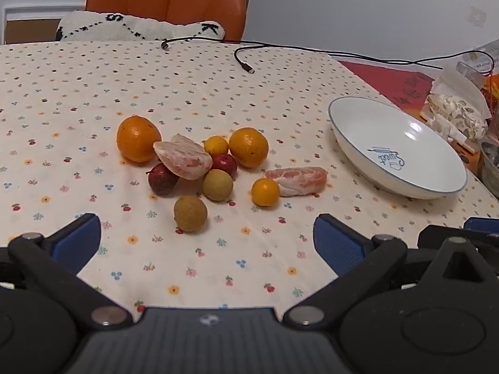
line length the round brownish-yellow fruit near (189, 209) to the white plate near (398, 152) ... 0.321 metres.
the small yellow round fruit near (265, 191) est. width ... 0.024 metres.
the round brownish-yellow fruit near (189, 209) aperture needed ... 0.025 metres.
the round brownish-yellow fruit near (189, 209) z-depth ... 0.241 metres.
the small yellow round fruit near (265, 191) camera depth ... 0.277 metres.
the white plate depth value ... 0.408 metres.
